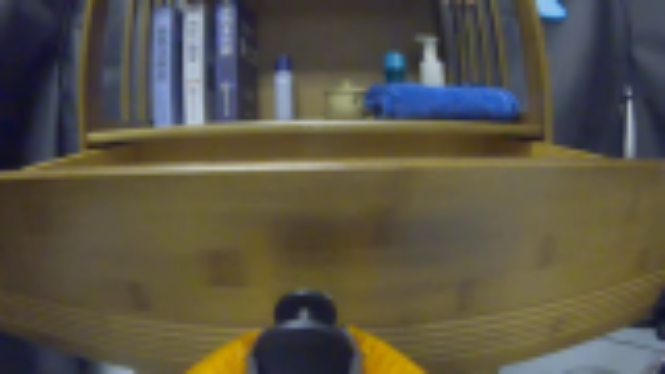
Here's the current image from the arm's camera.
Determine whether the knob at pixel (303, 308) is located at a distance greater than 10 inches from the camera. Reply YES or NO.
NO

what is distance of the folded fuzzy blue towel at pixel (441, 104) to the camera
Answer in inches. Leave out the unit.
15.4

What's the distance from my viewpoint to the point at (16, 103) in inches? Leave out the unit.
18.8

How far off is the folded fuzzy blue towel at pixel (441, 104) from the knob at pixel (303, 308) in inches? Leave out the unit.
13.0

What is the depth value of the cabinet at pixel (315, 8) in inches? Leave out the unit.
25.1

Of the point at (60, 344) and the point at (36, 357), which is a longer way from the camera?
point at (36, 357)

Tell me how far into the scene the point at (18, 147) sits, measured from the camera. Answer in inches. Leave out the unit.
19.8

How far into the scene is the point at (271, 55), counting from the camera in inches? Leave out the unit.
25.7

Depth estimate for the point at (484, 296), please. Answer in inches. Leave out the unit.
6.2

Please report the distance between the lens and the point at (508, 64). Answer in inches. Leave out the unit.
17.7

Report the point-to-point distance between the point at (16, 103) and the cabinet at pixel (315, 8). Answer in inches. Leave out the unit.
25.8

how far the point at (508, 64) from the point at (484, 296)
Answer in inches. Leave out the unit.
17.3

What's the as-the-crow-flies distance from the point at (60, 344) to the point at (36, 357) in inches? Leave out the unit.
26.4

